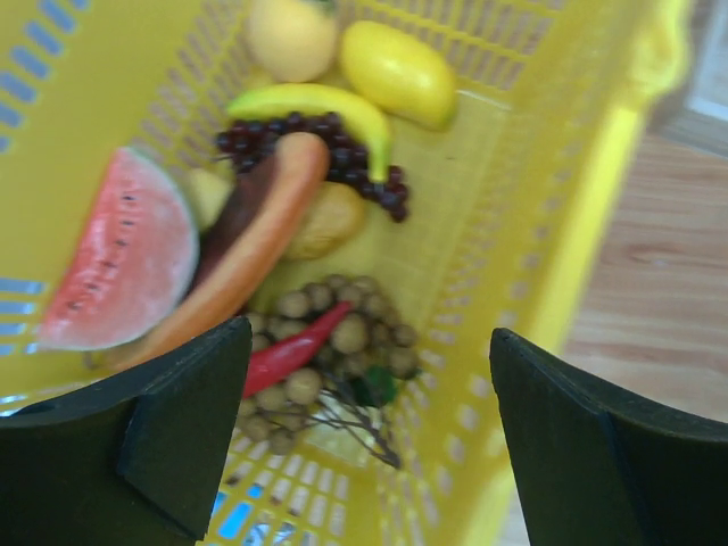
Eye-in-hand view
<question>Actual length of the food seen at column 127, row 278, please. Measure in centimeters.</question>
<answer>13.8 cm.</answer>
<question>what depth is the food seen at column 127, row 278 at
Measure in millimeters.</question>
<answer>325 mm.</answer>
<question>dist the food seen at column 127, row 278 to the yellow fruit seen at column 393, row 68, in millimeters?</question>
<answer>275 mm.</answer>
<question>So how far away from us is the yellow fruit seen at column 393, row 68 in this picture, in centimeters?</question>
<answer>38.4 cm.</answer>
